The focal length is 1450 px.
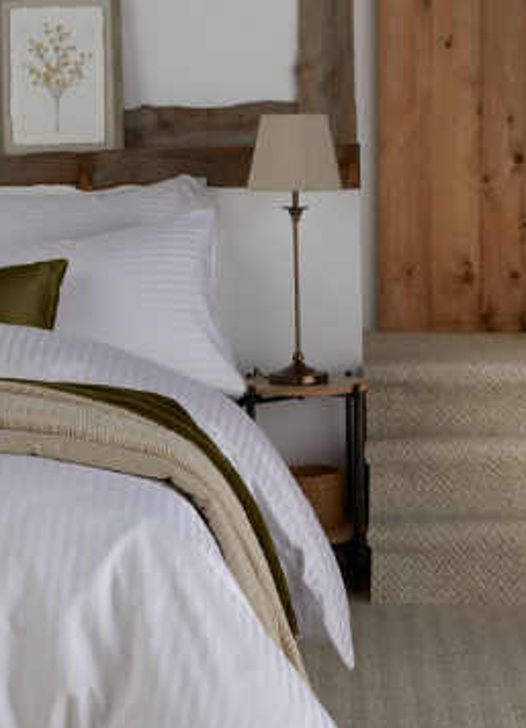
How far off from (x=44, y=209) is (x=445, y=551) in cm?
144

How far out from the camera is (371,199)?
5.22m

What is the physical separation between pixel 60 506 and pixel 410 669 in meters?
1.29

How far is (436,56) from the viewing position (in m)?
5.11

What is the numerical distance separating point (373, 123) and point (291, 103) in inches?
33.3

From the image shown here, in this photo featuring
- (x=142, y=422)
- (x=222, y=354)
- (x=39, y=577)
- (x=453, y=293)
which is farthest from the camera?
(x=453, y=293)

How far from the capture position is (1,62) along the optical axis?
4.31 m

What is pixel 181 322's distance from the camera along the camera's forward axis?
378cm

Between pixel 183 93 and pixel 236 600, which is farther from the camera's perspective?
pixel 183 93

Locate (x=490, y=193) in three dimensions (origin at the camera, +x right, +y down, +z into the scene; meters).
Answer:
(0.80, -0.60, 5.17)

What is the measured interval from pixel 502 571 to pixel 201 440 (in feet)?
4.30

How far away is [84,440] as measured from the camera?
8.01 ft

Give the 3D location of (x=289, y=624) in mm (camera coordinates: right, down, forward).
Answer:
(52, 512, 2829)

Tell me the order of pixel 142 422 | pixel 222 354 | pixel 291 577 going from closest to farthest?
pixel 142 422 < pixel 291 577 < pixel 222 354

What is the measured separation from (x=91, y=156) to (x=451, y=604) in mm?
1675

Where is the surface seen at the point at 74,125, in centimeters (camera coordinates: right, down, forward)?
(-56, -71, 433)

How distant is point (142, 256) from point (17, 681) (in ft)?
5.99

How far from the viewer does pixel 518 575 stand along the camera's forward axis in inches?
150

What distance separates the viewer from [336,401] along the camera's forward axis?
440cm

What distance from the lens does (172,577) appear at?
2.19m

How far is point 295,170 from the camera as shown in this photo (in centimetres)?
398

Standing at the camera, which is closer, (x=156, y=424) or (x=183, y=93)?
(x=156, y=424)

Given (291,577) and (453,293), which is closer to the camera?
(291,577)
